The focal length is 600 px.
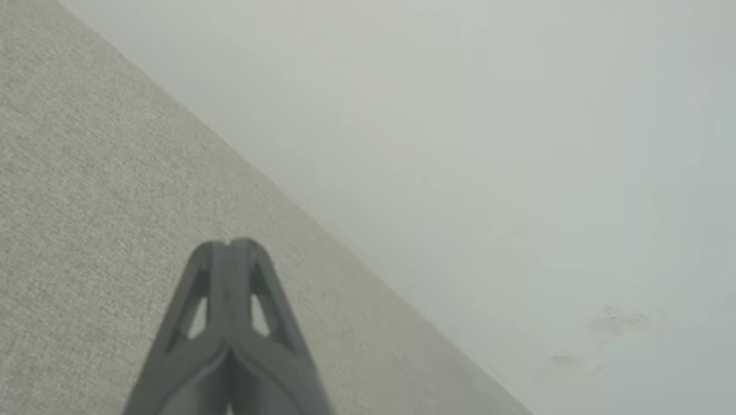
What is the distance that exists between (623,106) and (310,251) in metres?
0.460

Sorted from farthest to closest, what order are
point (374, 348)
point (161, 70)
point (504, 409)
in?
1. point (161, 70)
2. point (504, 409)
3. point (374, 348)

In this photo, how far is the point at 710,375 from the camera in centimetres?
102.1

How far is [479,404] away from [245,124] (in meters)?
0.374

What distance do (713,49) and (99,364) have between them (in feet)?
2.326

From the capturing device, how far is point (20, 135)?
249 mm

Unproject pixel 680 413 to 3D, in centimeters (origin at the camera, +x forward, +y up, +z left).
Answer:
(107.2, -33.5, -50.2)

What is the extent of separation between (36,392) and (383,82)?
0.535 m

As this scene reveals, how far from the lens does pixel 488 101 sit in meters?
0.698

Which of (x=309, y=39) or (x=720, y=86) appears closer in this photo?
(x=309, y=39)

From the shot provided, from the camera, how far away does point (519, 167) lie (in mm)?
753

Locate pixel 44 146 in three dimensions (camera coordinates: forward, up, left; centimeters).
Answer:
(25.9, 2.9, 14.9)

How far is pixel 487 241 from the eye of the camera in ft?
2.658

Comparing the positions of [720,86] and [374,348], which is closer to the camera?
[374,348]

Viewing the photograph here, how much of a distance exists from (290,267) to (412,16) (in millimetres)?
353

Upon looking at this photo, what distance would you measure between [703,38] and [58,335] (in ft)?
2.322

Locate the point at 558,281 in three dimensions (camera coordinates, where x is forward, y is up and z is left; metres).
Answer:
(0.867, -0.099, -0.251)

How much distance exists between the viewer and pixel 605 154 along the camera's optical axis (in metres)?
0.760

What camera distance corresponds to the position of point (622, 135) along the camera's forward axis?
29.43 inches

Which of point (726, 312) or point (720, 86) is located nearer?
point (720, 86)

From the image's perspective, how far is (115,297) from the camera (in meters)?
0.240

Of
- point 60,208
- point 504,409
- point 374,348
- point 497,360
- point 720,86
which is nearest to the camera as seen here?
point 60,208

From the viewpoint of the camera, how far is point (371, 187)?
73.9cm
